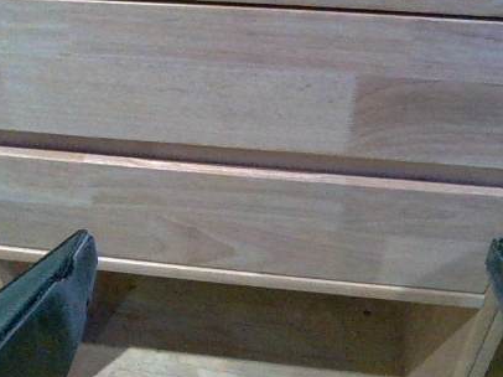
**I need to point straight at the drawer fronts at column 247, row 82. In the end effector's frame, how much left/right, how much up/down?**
To line the gripper up with the drawer fronts at column 247, row 82 in its own frame, it should move 0.007 metres to the left and 0.091 metres down.

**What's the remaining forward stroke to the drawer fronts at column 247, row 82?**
The forward offset of the drawer fronts at column 247, row 82 from the gripper's fingertips along the gripper's axis is 0.312 metres.

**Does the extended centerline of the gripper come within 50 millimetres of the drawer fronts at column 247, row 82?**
No

